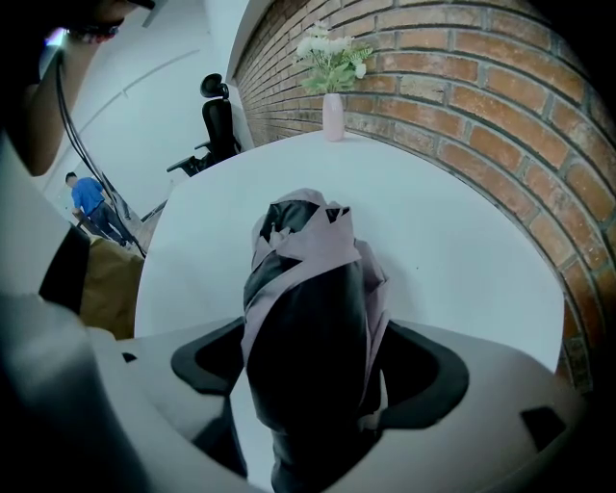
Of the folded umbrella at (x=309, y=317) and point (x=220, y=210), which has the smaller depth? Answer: folded umbrella at (x=309, y=317)
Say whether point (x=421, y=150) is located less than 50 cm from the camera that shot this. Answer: Yes.
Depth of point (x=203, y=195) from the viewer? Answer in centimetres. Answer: 25
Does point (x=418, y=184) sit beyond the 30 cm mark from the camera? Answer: No.
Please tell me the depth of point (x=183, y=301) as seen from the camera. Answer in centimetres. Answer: 12
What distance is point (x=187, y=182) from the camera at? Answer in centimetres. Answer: 33
